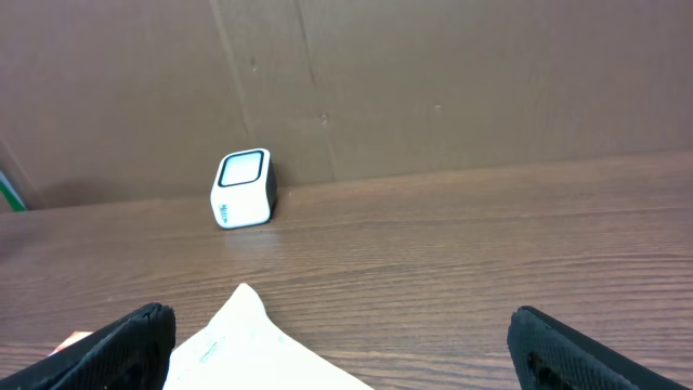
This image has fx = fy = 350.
- Relative to the camera, is the spot at (685, 243) farther off than the spot at (41, 245)? Write 1 for yes and 0 for no.
- 0
- In the actual world, the spot at (325, 109) is how far from the spot at (685, 243), in cm?
- About 50.0 cm, straight-line.
- depth from camera for the spot at (127, 202)
[cm]
- Somewhere near 79.2 cm.
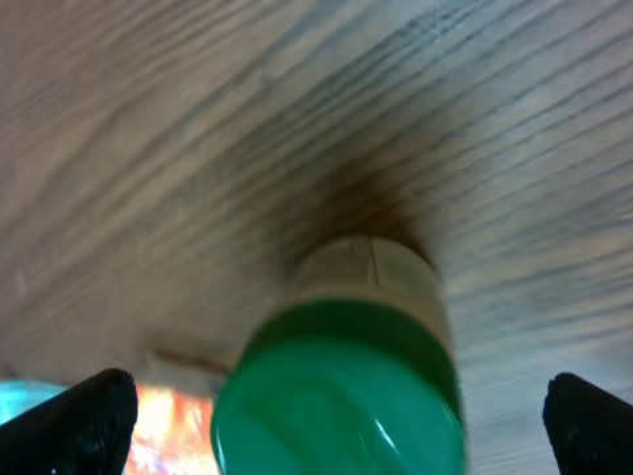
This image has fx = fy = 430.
- In the actual world, the spot at (120, 34) is how far from the spot at (578, 198), in cm?
- About 18.8 cm, straight-line.
- depth from camera for the spot at (578, 198)
[cm]
- Somewhere near 15.4 cm.
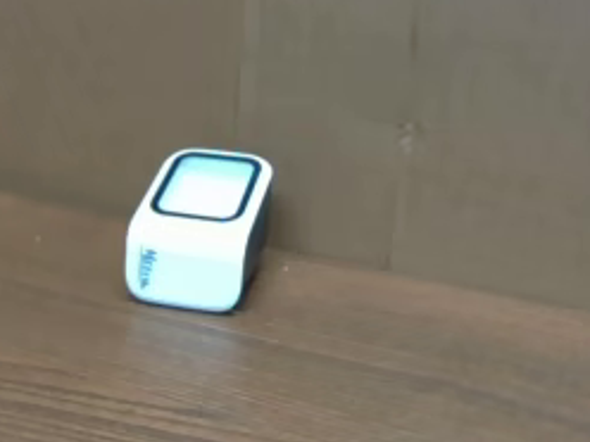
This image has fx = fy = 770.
- In the actual world, the spot at (36, 231) is how far from the spot at (329, 383), in cm?
- About 34.9 cm, straight-line.
- depth from camera for the spot at (367, 139)
[cm]
- Somewhere near 64.2 cm.
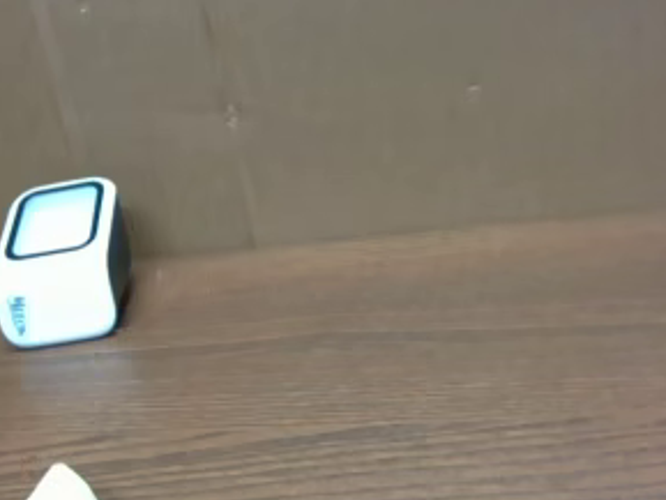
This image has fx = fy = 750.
- In the actual world, the spot at (471, 300) is how far from the spot at (116, 102), in cm?
- About 33.7 cm, straight-line.
- depth from camera for the spot at (471, 300)
[cm]
- Somewhere near 52.2 cm.
